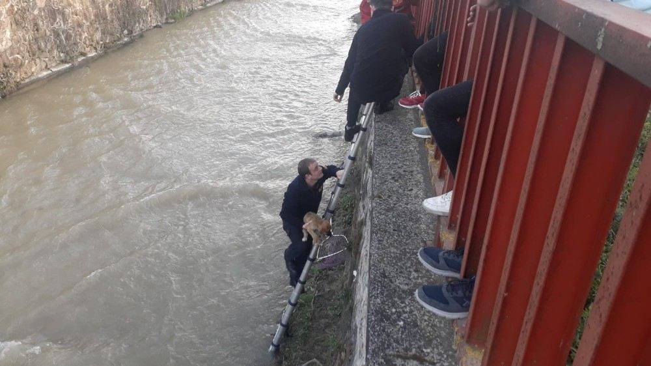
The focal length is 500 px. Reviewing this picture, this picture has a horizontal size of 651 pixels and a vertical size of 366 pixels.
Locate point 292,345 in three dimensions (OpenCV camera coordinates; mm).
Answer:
(-281, 1386, 4234)

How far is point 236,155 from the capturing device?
8062 mm

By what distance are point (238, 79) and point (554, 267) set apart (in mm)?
10438

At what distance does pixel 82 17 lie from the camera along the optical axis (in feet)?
38.9

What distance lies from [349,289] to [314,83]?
25.8ft

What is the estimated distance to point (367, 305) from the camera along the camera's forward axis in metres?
2.54

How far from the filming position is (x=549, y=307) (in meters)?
1.44

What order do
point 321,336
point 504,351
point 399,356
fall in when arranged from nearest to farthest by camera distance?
point 504,351
point 399,356
point 321,336

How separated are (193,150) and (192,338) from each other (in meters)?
4.08

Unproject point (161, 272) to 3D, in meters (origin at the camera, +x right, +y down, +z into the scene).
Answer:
(-1.88, 1.02, 5.66)

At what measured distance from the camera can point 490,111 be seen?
6.96ft

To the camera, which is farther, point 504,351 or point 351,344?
point 351,344

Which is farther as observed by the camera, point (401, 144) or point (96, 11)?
point (96, 11)

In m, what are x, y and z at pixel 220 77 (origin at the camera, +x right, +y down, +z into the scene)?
(-2.39, -2.39, 11.29)

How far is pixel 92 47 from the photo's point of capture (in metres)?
12.2

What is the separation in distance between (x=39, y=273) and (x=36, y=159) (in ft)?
9.58

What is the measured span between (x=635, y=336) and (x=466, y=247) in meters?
1.14

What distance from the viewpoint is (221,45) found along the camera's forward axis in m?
13.5

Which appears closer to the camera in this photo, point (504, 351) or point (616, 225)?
point (504, 351)

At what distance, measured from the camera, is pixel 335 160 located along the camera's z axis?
24.7 ft

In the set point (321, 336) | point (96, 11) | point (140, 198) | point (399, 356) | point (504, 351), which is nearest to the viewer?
point (504, 351)

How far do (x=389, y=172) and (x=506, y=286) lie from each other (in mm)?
2103

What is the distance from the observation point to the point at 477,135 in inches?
86.4
